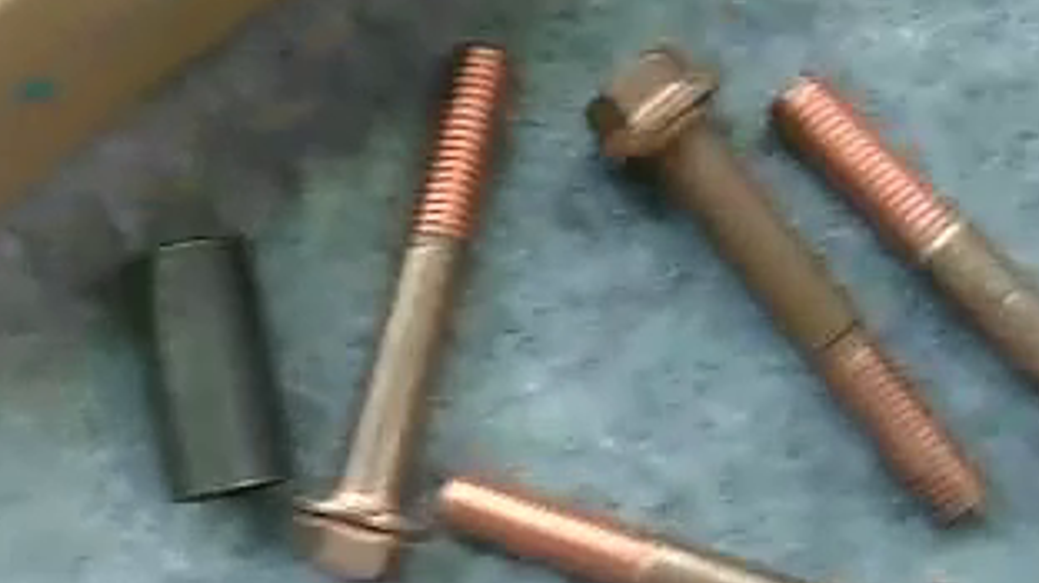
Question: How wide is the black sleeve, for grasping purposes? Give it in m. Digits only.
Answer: 0.015

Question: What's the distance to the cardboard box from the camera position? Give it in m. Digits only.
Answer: 0.171

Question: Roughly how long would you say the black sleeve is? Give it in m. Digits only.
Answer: 0.035

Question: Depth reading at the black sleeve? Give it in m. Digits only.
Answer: 0.202

